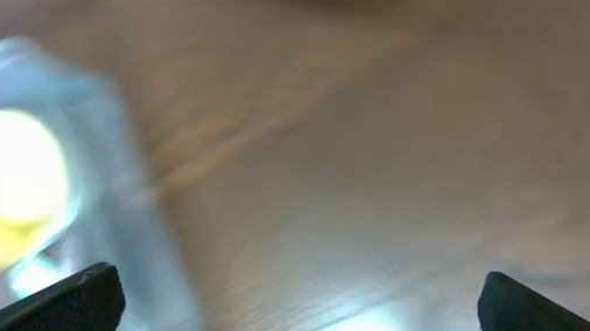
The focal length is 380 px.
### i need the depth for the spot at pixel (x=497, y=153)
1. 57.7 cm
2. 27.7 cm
2

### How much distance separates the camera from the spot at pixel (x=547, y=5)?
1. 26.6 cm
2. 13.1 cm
1

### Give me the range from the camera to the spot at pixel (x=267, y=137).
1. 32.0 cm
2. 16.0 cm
1

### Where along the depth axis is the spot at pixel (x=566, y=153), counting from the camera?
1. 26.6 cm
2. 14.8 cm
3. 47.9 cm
1

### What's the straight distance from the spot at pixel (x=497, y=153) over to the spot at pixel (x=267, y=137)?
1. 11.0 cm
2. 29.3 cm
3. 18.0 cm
3

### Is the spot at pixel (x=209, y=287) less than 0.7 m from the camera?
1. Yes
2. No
1

